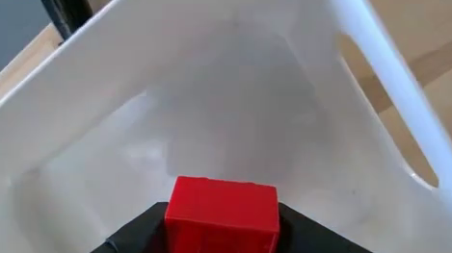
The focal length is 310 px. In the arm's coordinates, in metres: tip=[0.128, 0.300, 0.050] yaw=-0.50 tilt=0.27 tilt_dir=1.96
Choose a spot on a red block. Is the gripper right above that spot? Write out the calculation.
Red block: pixel (222, 215)
Going straight down, the gripper lands at: (224, 218)
Offset right in the picture ≈ 0.001 m
Offset up in the picture ≈ 0.006 m
Picture right, in the arm's axes = (cos(yaw), sin(yaw)) = (cos(-0.50), sin(-0.50)) = (0.878, -0.479)
Picture up, in the arm's axes = (-sin(yaw), cos(yaw)) = (0.479, 0.878)
Move = offset right · picture right + offset up · picture up = 0.001 · (0.878, -0.479) + 0.006 · (0.479, 0.878) = (0.004, 0.005) m
Target = tip + move = (0.128, 0.300) + (0.004, 0.005) = (0.132, 0.305) m
Distance to move = √(0.004² + 0.005²) = 0.006 m
Lined up (within 0.02 m)? 0.006 < 0.02, so yes
